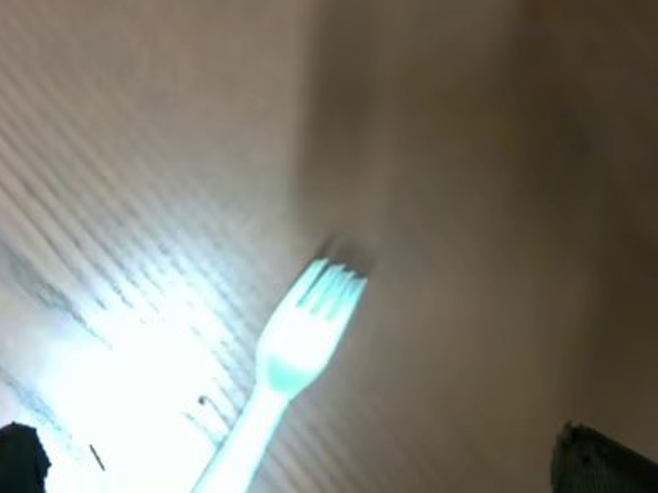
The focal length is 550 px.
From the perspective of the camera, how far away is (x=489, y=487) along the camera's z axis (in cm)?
22.8

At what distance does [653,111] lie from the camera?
20.4 cm

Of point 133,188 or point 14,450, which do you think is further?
point 133,188

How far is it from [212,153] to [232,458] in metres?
0.123

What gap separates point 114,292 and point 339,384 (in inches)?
3.81

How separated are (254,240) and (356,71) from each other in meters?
0.072

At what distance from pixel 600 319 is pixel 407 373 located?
0.077 meters

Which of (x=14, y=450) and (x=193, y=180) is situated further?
(x=193, y=180)

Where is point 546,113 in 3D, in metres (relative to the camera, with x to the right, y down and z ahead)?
(0.078, -0.048, 0.203)

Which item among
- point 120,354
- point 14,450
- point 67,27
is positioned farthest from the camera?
point 120,354

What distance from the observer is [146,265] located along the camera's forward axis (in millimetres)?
208

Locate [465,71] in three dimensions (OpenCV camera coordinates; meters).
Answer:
(0.048, -0.062, 0.200)

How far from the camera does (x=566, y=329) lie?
0.217m

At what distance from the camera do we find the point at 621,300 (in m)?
0.216

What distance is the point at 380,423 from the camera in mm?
222

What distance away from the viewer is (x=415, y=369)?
0.218 meters

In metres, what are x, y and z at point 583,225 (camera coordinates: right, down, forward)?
(0.095, -0.008, 0.210)

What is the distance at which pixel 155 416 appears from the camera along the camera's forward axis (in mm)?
219

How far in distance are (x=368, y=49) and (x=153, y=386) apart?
0.155m

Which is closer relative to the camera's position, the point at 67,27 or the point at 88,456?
the point at 67,27

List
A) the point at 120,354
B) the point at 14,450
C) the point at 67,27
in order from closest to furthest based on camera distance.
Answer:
the point at 14,450
the point at 67,27
the point at 120,354

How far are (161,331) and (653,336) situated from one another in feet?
0.632

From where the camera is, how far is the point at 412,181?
20.6 centimetres
